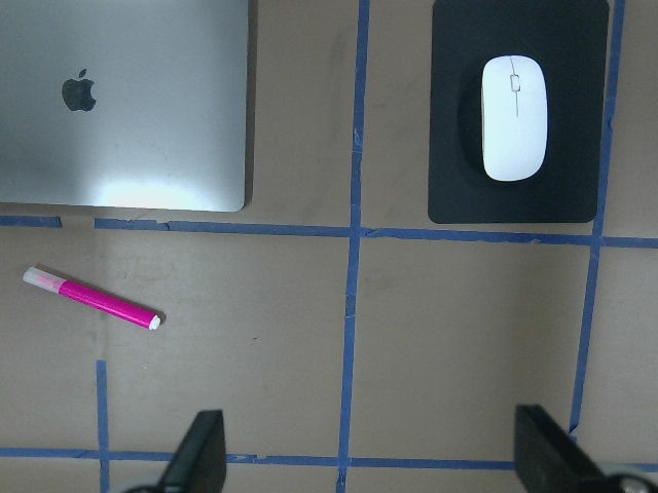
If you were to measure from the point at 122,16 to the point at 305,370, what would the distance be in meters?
0.372

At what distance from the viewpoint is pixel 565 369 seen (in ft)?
1.595

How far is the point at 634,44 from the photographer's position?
0.447 metres

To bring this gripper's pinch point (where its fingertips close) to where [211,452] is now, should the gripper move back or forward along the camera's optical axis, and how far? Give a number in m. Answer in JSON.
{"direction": "back", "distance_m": 0.030}

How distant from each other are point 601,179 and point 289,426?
0.395 m

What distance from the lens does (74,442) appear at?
48.8 centimetres

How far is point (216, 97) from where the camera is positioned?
0.439 metres

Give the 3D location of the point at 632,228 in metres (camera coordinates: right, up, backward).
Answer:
(0.297, 0.018, -0.469)

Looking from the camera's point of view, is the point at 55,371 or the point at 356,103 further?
the point at 55,371

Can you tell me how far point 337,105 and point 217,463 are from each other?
36.9 centimetres

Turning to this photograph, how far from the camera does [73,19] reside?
0.427m

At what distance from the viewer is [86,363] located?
0.478 m

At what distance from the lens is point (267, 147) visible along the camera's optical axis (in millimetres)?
452

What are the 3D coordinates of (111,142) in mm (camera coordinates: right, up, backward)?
(-203, 97, -442)

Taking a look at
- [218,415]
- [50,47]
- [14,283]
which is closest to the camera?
[218,415]

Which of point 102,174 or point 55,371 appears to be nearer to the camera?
point 102,174

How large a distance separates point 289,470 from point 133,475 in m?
0.162

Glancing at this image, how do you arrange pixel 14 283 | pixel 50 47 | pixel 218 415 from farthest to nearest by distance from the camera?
pixel 14 283
pixel 50 47
pixel 218 415

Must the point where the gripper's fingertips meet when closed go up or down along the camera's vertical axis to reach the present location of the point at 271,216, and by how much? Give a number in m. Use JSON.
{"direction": "up", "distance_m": 0.087}

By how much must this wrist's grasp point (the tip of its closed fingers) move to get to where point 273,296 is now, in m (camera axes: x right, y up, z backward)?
(-0.068, 0.009, -0.311)

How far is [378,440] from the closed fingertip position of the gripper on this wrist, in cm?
36.3

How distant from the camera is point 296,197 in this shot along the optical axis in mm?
459

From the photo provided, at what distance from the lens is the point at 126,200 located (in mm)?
449

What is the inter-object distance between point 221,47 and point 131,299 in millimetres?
254

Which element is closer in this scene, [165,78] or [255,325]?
[165,78]

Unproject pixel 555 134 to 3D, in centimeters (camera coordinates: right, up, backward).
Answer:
(21.4, 10.8, -45.6)

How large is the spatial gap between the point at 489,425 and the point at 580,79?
1.157 ft
